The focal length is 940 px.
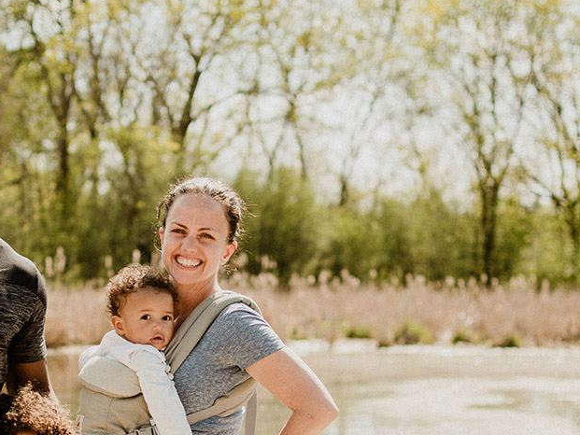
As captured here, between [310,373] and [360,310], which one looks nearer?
[310,373]

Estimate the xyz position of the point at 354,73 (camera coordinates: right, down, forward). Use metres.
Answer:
(1.88, -4.27, 28.54)

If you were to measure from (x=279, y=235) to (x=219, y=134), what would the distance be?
4.05 meters

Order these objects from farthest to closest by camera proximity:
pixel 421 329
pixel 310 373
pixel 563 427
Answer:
1. pixel 421 329
2. pixel 563 427
3. pixel 310 373

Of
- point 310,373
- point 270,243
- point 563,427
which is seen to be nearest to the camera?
point 310,373

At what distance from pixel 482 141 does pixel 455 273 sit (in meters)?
4.14

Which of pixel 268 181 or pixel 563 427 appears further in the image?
pixel 268 181

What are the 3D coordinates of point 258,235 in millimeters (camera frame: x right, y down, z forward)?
(-821, 469, 24165)

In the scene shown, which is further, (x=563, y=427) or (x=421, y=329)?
(x=421, y=329)

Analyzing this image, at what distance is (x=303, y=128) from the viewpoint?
1153 inches

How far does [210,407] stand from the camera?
2.16m

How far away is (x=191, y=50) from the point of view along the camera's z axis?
1026 inches

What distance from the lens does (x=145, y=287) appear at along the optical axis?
7.46ft

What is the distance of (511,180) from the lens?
3026 centimetres

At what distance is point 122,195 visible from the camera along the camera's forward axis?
24.4 metres

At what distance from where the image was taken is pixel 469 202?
3078cm

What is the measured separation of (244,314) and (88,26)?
77.4ft

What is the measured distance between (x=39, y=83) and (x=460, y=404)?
1941cm

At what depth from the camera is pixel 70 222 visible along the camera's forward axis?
24208 mm

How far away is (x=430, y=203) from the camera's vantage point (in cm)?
2898

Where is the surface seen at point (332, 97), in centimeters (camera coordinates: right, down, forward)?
(126, -359, 2875)

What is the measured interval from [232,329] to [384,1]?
30136 millimetres

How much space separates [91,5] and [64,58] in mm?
1839
